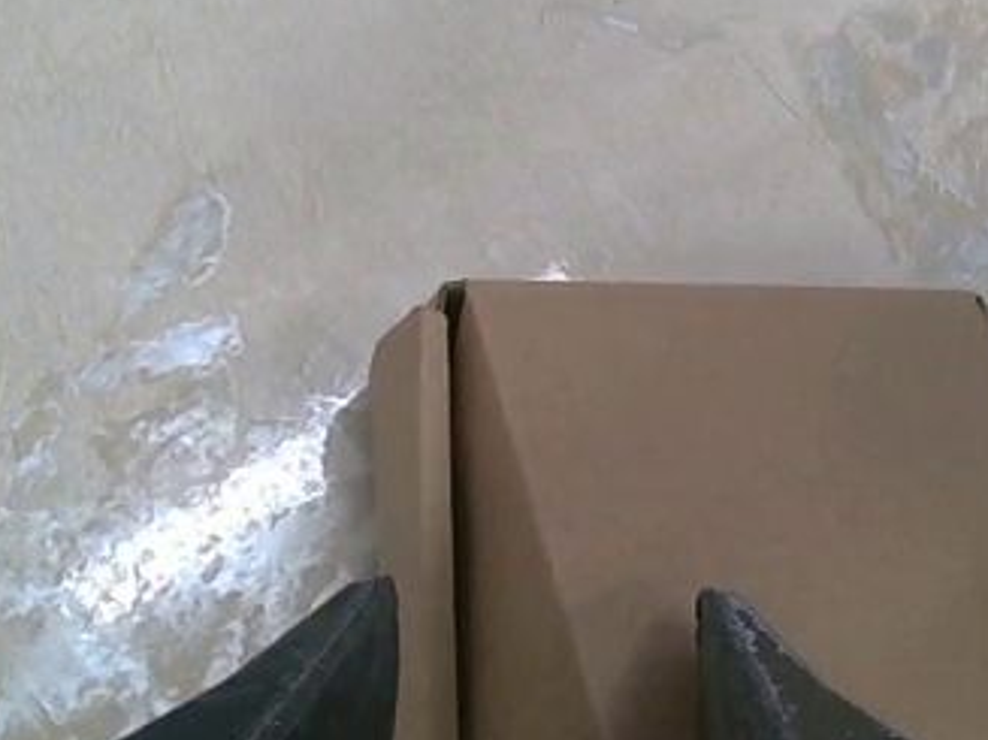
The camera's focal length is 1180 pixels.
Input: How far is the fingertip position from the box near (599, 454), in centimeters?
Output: approximately 3.5 cm
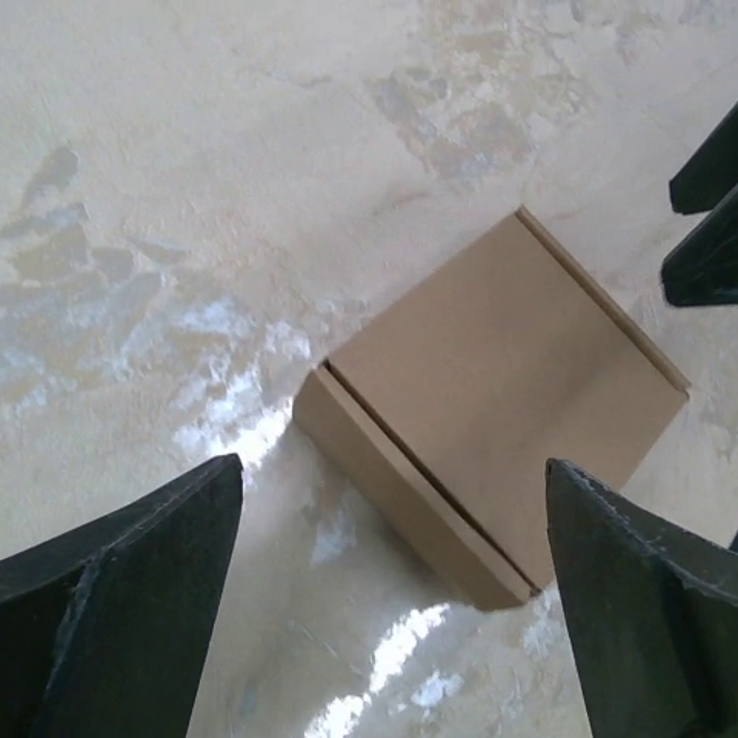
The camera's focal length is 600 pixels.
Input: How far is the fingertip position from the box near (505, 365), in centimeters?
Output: approximately 7.8 cm
